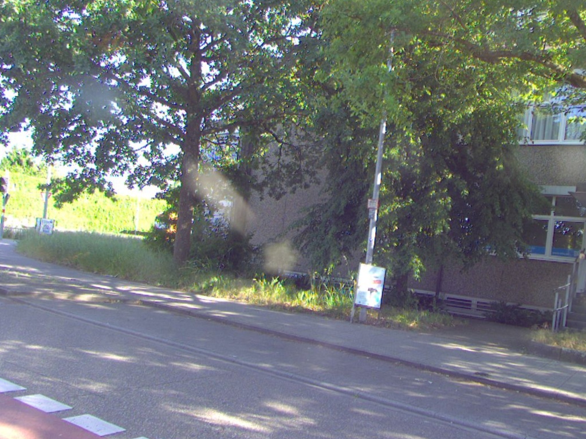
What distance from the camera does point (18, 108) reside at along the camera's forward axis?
1689 cm

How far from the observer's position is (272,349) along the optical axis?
8870 millimetres

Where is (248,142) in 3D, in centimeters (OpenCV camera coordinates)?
(-174, -297, 2332)

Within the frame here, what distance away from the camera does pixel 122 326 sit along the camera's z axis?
956cm

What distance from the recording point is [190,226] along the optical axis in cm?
1698

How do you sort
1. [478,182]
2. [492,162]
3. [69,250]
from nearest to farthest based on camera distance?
[492,162]
[478,182]
[69,250]

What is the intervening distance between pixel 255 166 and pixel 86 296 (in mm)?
11064

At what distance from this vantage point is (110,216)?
79182 millimetres

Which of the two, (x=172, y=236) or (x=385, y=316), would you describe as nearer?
(x=385, y=316)

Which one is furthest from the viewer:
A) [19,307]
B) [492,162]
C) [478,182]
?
[478,182]

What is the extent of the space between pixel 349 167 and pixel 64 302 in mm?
7222

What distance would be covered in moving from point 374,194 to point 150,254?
383 inches

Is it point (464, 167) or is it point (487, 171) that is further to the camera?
point (464, 167)

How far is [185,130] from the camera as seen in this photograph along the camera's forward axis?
20.8 m

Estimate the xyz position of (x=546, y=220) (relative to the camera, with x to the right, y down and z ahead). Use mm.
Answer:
(8540, 13, 18363)

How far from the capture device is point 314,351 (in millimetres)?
8921

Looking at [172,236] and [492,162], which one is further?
[172,236]

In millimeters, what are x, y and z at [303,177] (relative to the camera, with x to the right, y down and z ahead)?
(480, -1571, 22595)

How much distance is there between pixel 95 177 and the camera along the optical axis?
66.3 feet

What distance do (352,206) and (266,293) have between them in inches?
132

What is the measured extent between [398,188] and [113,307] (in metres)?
7.08

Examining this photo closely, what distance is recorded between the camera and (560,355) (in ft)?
31.2

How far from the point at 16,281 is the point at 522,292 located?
1488 centimetres
